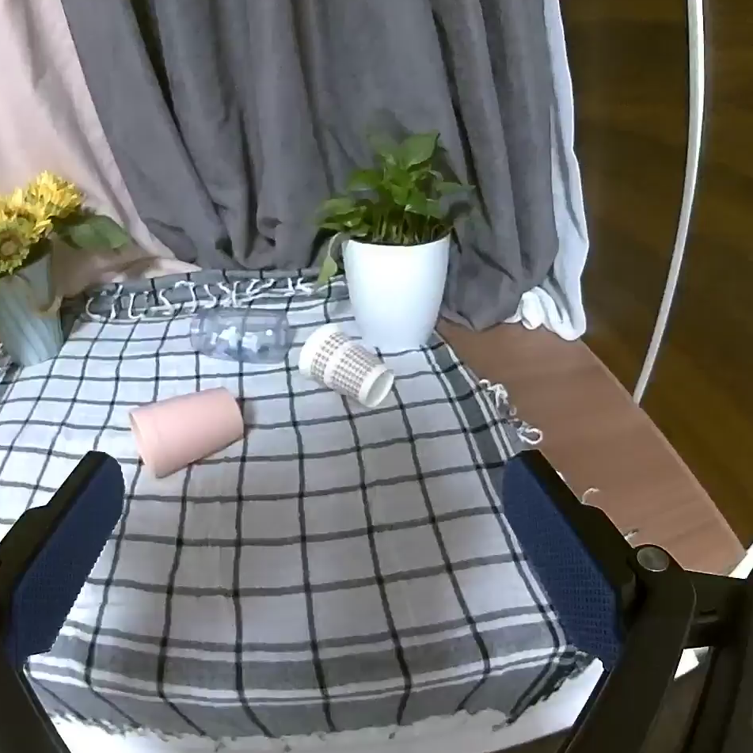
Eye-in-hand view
Which direction, left or right, is a sideways-moving arm going if it passes over the patterned paper cup at pixel (333, 359) before the pink cup at pixel (179, 430)?

Left

If this image had been mistakenly mirrored left-to-right, on which side of the pink cup at pixel (179, 430) would the patterned paper cup at pixel (333, 359) appear, left or right?

Left

